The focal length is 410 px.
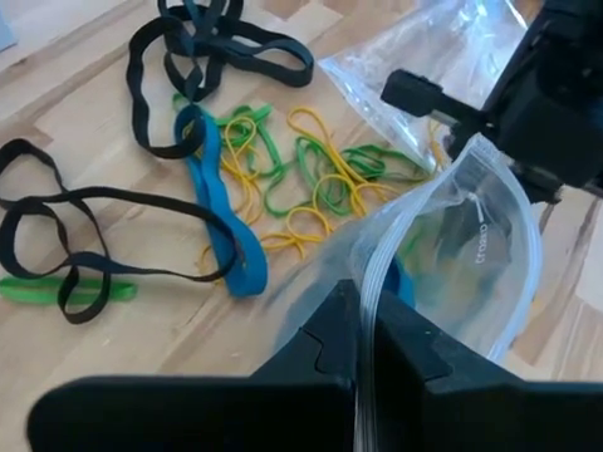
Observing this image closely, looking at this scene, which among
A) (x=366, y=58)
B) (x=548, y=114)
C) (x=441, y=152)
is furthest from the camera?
(x=366, y=58)

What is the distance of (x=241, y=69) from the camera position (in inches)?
15.27

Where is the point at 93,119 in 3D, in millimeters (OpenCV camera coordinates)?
(-172, -88, 337)

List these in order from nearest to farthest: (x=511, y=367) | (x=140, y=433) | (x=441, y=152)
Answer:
(x=140, y=433), (x=511, y=367), (x=441, y=152)

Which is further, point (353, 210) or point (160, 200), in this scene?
point (353, 210)

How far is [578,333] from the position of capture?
296 mm

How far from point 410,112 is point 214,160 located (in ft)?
0.497

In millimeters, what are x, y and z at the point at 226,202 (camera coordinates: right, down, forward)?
(-56, -17, 304)

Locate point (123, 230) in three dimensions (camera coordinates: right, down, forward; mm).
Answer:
(-127, 3, 292)

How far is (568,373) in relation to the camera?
11.02 inches

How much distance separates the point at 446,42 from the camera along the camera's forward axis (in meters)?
0.450

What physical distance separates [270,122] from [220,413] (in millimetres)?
343

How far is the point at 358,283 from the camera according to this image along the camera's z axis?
0.325 feet

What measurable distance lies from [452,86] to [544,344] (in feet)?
0.866

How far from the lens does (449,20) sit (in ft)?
1.541

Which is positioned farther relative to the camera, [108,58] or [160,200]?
[108,58]

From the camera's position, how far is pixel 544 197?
25.7 centimetres

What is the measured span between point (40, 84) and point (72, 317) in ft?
0.720

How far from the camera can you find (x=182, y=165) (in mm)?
326

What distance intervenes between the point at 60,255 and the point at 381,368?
0.881 feet

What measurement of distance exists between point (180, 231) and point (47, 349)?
0.110 meters

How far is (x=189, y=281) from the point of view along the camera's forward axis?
27.9 cm

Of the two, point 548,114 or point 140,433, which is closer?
point 140,433
